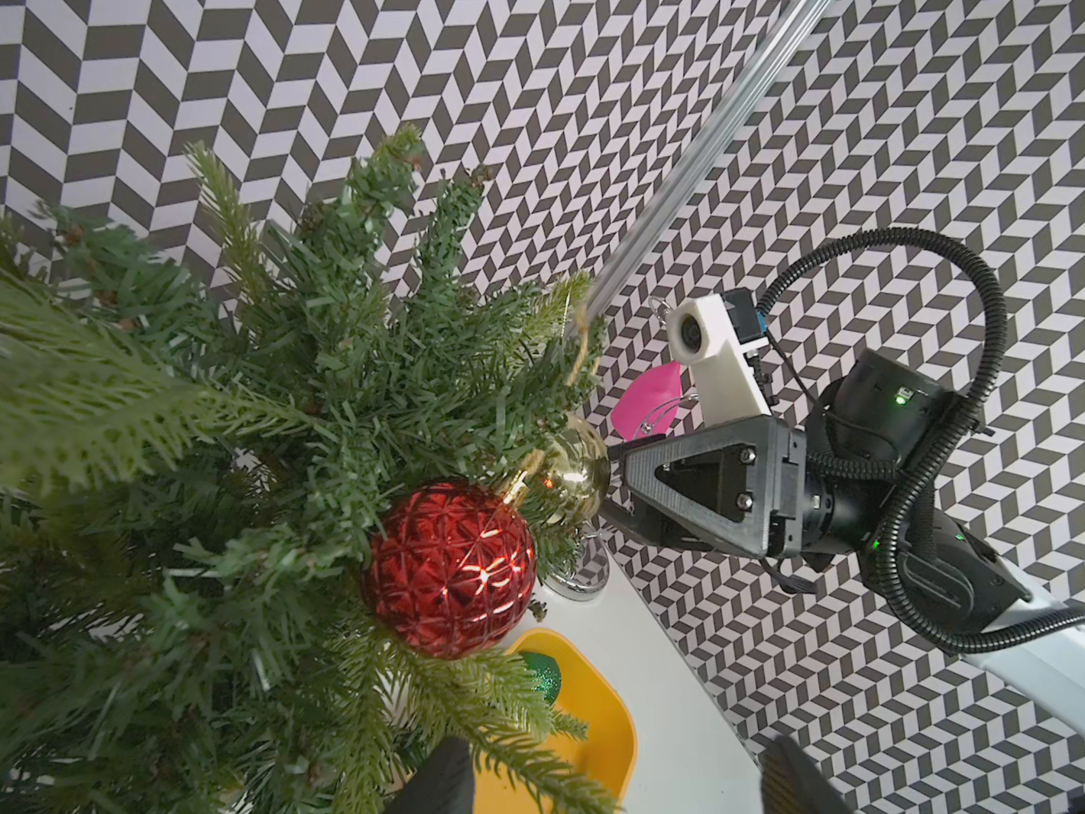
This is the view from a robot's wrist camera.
Question: To grasp the red patterned ornament, what opening width is needed?
1) 2.8 cm
2) 9.2 cm
3) 1.6 cm
4) 5.1 cm
Answer: 4

